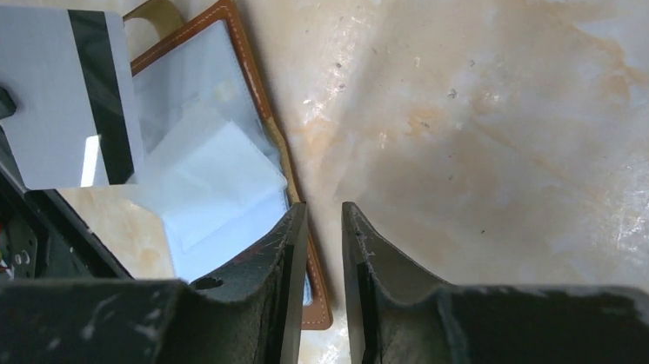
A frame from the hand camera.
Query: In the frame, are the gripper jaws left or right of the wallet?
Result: right
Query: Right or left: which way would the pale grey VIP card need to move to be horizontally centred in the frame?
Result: right
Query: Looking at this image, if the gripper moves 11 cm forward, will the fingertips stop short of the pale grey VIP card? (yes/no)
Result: no
